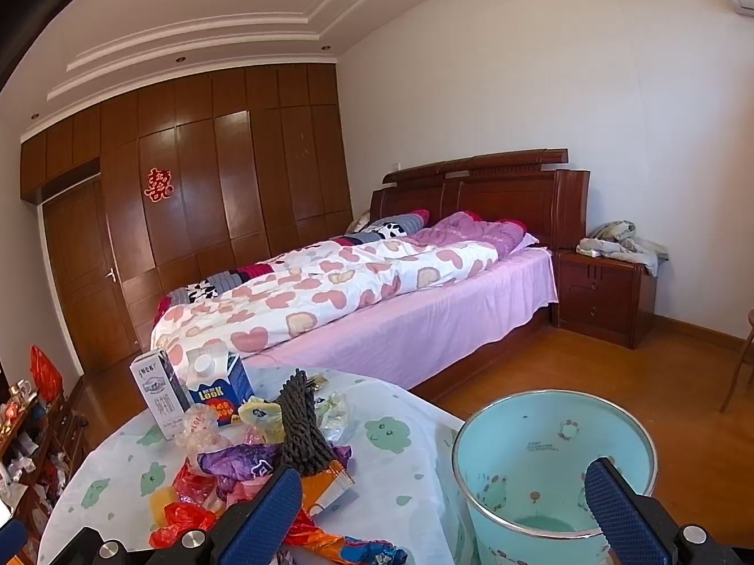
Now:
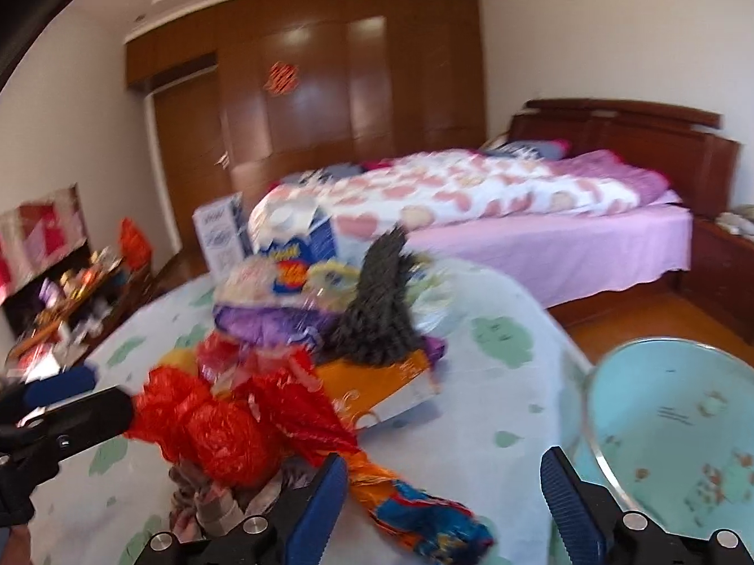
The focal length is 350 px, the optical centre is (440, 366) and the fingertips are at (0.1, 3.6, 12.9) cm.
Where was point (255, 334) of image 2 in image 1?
[230, 471]
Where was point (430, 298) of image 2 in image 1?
[332, 416]
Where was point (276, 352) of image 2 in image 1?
[249, 481]
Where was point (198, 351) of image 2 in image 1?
[177, 486]
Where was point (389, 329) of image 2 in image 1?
[314, 451]
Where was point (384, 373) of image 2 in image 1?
[318, 478]
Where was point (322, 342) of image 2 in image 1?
[272, 466]
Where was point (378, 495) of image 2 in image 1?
[337, 548]
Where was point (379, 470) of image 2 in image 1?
[333, 536]
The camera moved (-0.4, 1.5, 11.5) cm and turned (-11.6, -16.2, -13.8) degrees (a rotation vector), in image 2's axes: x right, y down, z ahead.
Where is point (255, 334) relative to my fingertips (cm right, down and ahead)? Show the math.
Same point in image 1: (230, 471)
Lens distortion: too large to triangulate
Depth by eye ≈ 17.8 cm
Right of the camera ≈ -10.5 cm
Down from the camera ≈ -1.8 cm
Offset = (right, down, depth) - fingertips = (-10.5, -1.8, 17.8) - (0.1, 3.6, 12.9) = (-10.6, -5.4, 4.9) cm
Between the fingers? no
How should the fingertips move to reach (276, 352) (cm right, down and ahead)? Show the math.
Same point in image 1: (249, 481)
Lens distortion: too large to triangulate
Depth by eye ≈ 14.3 cm
Right of the camera ≈ -7.3 cm
Down from the camera ≈ -0.6 cm
Offset = (right, down, depth) - fingertips = (-7.3, -0.6, 14.3) - (0.1, 3.6, 12.9) = (-7.4, -4.2, 1.4) cm
Between the fingers? no
